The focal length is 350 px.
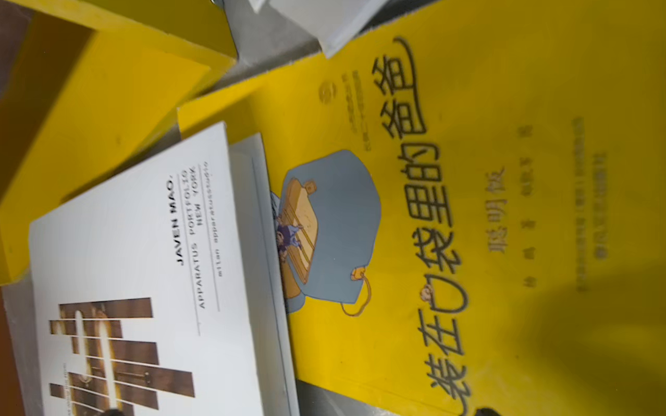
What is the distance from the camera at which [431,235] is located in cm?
13.1

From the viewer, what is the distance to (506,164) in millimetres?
116

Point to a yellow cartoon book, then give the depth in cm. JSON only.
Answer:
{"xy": [484, 226], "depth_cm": 12.1}

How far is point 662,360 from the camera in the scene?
0.321ft

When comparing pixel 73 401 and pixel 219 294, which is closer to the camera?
pixel 219 294

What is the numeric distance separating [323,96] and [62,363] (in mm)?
290

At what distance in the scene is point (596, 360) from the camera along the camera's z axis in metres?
0.11

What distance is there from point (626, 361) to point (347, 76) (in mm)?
124

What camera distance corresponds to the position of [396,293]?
0.461 feet

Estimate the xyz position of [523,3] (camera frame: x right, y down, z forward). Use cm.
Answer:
(5.3, -5.4, 10.9)

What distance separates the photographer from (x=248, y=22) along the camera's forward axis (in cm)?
20.1

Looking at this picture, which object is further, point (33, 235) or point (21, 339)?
point (21, 339)

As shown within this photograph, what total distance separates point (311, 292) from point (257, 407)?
2.10 inches

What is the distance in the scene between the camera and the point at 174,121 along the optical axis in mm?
238

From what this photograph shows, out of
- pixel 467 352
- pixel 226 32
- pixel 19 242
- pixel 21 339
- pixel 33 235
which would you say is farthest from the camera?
pixel 21 339

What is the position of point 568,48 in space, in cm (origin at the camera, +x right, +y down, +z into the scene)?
(6.2, -4.0, 10.4)

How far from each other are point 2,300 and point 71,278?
511mm

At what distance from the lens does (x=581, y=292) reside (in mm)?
107
